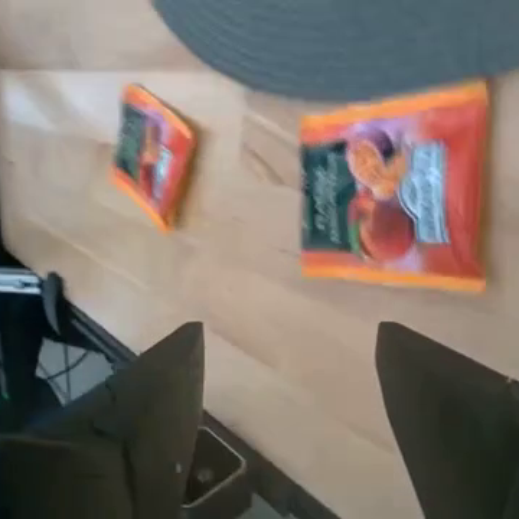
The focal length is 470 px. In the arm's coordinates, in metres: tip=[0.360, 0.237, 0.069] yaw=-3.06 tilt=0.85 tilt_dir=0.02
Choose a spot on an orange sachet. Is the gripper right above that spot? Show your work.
Orange sachet: pixel (394, 150)
Going straight down, the gripper lands at: (446, 274)
Gap right in the image ≈ -0.023 m
Gap up in the image ≈ 0.039 m
Image right, in the arm's axes = (cos(yaw), sin(yaw)) = (cos(-3.06), sin(-3.06)) = (-0.997, -0.082)
Image up, in the arm's axes = (-sin(yaw), cos(yaw)) = (0.082, -0.997)
Move = gap right * image right + gap up * image up = -0.023 * (-0.997, -0.082) + 0.039 * (0.082, -0.997) = (0.026, -0.037) m
New position = tip + move = (0.360, 0.237) + (0.026, -0.037) = (0.386, 0.200) m
Length of the move = sqrt(0.026^2 + (-0.037)^2) = 0.045 m
Lined up (within 0.02 m)? 0.045 >= 0.02, so no
